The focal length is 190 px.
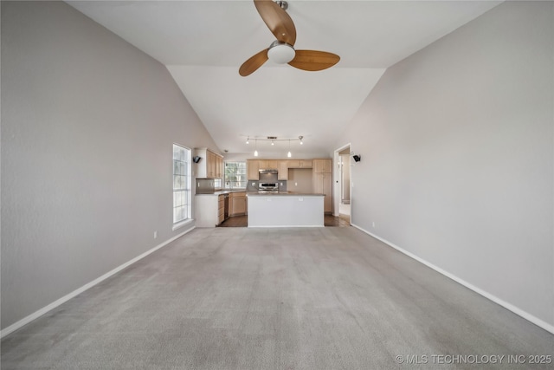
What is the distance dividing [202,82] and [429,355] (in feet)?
16.3

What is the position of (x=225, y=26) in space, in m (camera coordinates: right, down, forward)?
(-0.66, -2.04, 2.41)

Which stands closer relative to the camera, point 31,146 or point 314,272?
point 31,146

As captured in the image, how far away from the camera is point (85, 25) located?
2123 mm

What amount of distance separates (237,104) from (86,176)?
328cm

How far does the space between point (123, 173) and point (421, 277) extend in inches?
165

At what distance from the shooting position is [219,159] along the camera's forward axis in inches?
251

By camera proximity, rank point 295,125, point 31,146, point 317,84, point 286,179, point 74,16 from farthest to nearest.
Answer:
1. point 286,179
2. point 295,125
3. point 317,84
4. point 74,16
5. point 31,146

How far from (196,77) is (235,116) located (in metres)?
1.38

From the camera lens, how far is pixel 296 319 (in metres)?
1.64

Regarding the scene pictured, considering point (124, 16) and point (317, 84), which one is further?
point (317, 84)

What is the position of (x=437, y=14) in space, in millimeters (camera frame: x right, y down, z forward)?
(1832, -1946, 2131)

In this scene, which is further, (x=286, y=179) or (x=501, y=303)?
(x=286, y=179)

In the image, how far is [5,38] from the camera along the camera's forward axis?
4.89 ft

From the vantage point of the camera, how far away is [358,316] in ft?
5.50

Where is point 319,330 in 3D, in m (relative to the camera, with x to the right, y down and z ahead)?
(0.35, 1.18, 1.52)

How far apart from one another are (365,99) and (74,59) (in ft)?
16.0

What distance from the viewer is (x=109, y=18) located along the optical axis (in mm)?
2225

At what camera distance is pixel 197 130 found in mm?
5012

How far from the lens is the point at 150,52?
9.80ft

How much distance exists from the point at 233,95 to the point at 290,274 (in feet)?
12.6

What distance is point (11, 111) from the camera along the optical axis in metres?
1.51

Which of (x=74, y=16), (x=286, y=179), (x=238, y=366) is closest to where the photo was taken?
(x=238, y=366)
